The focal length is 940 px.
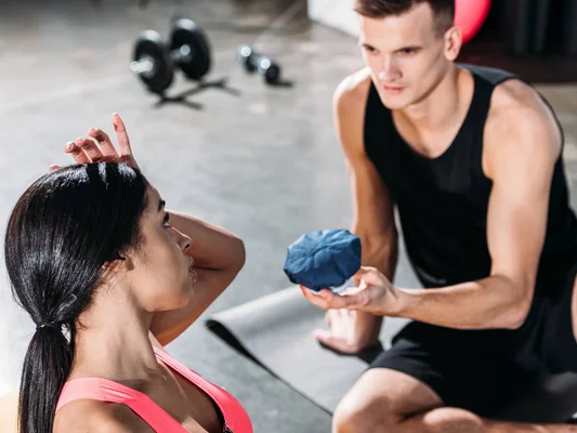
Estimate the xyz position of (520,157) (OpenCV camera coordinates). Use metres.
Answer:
(0.51, -0.13, 2.05)

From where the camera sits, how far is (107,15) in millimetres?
6384

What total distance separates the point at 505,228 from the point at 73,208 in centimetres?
110

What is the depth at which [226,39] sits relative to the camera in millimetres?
5642

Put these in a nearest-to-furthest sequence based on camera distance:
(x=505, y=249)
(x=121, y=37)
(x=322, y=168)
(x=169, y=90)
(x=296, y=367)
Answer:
(x=505, y=249) → (x=296, y=367) → (x=322, y=168) → (x=169, y=90) → (x=121, y=37)

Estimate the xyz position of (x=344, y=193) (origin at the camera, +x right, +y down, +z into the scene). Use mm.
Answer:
(217, -90, 3607)

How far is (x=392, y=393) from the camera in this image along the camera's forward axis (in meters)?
2.05

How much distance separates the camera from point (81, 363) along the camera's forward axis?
137cm

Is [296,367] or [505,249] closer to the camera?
[505,249]

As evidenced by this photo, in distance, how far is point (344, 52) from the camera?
528cm

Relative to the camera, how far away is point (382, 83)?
6.92 ft

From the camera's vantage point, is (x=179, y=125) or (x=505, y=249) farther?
(x=179, y=125)

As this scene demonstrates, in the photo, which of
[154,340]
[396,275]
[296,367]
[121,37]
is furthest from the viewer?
[121,37]

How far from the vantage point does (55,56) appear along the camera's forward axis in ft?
18.0

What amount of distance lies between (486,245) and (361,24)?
1.96 ft

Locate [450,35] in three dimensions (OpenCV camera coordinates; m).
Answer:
(0.37, -0.41, 2.12)

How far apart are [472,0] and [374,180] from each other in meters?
2.44

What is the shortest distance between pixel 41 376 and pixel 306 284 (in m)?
0.60

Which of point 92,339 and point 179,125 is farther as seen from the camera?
point 179,125

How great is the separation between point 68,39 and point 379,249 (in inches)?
156

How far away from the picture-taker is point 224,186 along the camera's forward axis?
3.74 metres

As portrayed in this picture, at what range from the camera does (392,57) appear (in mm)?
2095

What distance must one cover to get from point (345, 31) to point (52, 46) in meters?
1.79
